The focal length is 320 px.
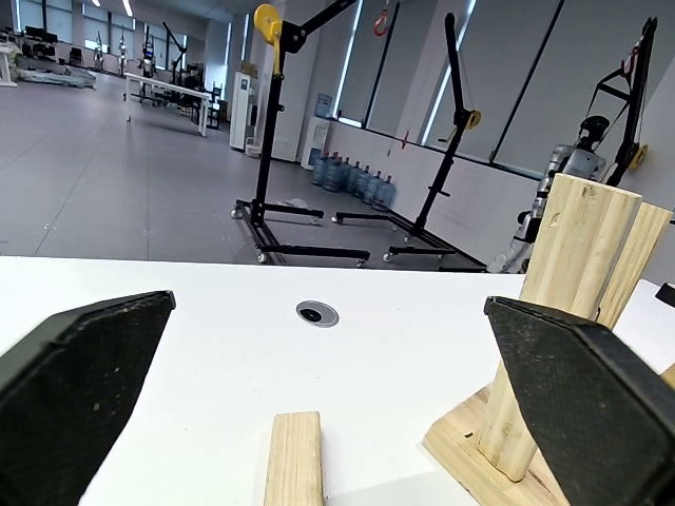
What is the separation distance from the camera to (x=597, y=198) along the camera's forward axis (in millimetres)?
161

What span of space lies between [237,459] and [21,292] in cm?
27.8

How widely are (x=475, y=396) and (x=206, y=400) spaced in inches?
9.67

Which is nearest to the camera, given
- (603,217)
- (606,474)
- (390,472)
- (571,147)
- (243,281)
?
(606,474)

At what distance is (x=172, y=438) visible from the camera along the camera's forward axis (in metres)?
0.231

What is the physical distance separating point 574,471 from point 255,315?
35.1 cm

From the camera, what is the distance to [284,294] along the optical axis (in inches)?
17.32

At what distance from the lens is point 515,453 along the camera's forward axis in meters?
0.235

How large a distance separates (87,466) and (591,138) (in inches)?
91.11

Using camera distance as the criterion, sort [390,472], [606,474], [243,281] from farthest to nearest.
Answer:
[243,281]
[390,472]
[606,474]

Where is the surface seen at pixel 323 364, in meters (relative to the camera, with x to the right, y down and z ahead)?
(-0.015, 0.093, 0.338)

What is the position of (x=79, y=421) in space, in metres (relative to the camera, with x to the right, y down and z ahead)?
(-0.050, 0.028, 0.062)

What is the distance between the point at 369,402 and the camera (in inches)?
12.06

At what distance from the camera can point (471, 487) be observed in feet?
0.787

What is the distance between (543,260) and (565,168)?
2.041m

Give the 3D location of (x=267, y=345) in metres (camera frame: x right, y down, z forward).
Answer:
(-0.075, 0.074, 0.343)

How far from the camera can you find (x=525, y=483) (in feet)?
0.793

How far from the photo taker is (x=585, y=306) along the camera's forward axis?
0.178 m

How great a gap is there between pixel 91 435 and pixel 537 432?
98 mm

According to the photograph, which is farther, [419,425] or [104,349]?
[419,425]

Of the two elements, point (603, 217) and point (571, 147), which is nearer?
point (603, 217)

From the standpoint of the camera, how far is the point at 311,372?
32.4cm

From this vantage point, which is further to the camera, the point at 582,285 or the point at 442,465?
the point at 442,465
